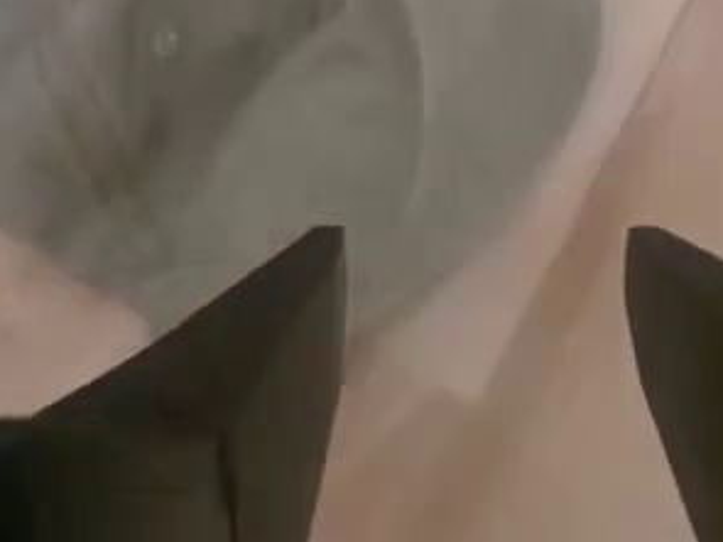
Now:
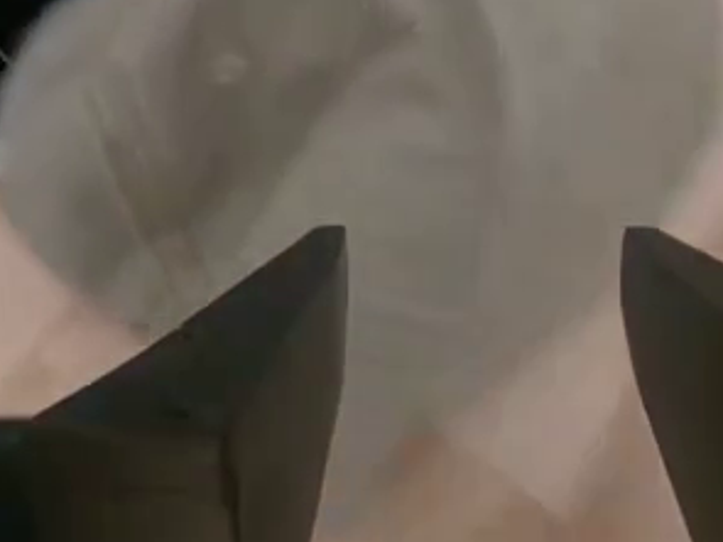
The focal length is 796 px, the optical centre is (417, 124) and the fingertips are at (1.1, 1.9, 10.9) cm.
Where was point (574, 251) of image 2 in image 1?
[481, 195]
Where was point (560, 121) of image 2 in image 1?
[463, 85]
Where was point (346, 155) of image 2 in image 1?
[282, 121]
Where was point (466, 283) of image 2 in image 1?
[391, 217]
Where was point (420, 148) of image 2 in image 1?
[348, 107]
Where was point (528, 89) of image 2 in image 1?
[437, 59]
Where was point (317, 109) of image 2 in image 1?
[252, 79]
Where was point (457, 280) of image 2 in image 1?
[383, 215]
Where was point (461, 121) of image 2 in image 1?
[384, 89]
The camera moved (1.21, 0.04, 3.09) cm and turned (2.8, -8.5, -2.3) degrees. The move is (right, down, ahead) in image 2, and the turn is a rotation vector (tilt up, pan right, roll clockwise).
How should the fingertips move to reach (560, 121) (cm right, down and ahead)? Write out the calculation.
Same point in image 1: (463, 85)
Lens distortion: small
Without the rotation = (463, 85) rotated by (-2.8, 8.5, 2.3) degrees = (584, 128)
Disparity in x = 584 - 560 = 24 px
Pixels from centre = 584 - 417 = 167 px
Depth = (focal length * move right - pixels from centre * move ahead) / disparity = (796 * 1.21 - 167 * 3.09) / 24 = (963.16 - 516.03) / 24 = 447.13 / 24 = 18.6 cm
Right of the camera = (x - centre x) * depth / focal length = (560 - 417) * 18.6 / 796 = 3.3 cm
Down from the camera = (y - centre y) * depth / focal length = (121 - 124) * 18.6 / 796 = -0.1 cm
Offset = (right, down, depth) - fingertips = (3.3, -0.1, 18.6) - (1.1, 1.9, 10.9) = (2.2, -2.0, 7.7) cm
Is that point where the fingertips would close? no
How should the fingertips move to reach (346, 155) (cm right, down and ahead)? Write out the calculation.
Same point in image 1: (282, 121)
Lens distortion: small
Without the rotation = (282, 121) rotated by (-2.8, 8.5, 2.3) degrees = (401, 157)
Disparity in x = 401 - 346 = 55 px
Pixels from centre = 401 - 417 = -16 px
Depth = (focal length * move right - pixels from centre * move ahead) / disparity = (796 * 1.21 - (-16) * 3.09) / 55 = (963.16 - (-49.44)) / 55 = 1012.6 / 55 = 18.4 cm
Right of the camera = (x - centre x) * depth / focal length = (346 - 417) * 18.4 / 796 = -1.6 cm
Down from the camera = (y - centre y) * depth / focal length = (155 - 124) * 18.4 / 796 = 0.7 cm
Offset = (right, down, depth) - fingertips = (-1.6, 0.7, 18.4) - (1.1, 1.9, 10.9) = (-2.7, -1.2, 7.5) cm
Is that point where the fingertips would close? no
